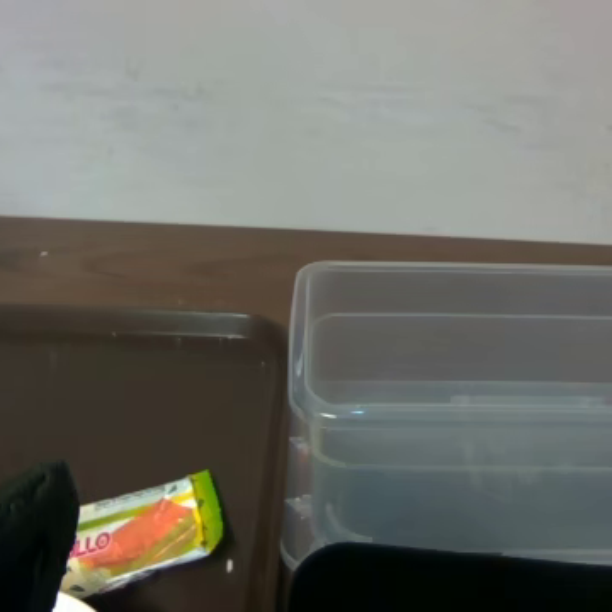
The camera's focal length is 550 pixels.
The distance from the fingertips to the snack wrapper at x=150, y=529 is 8.2 inches.
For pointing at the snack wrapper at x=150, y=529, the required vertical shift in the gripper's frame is down.
